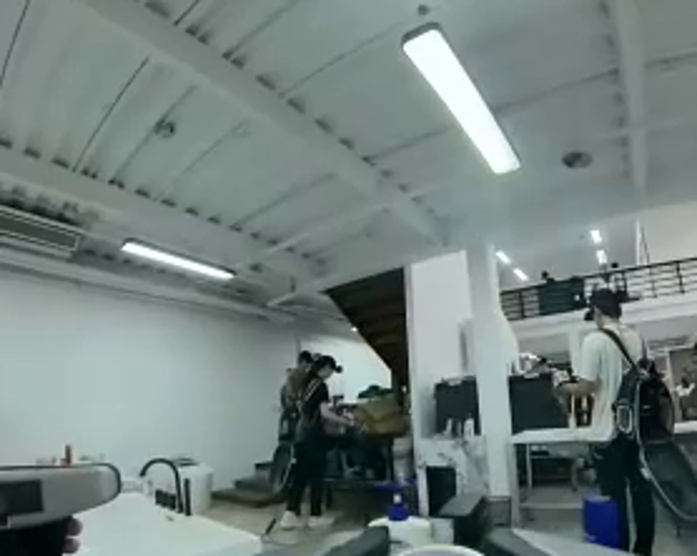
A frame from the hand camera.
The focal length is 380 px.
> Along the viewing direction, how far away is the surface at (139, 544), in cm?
133.4 centimetres
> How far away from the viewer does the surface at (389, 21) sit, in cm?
189.4 centimetres
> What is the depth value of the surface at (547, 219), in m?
3.264 metres
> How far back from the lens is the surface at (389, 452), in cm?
373.5 centimetres
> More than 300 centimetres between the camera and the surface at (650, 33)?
No
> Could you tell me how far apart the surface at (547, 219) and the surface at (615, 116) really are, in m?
1.210 metres
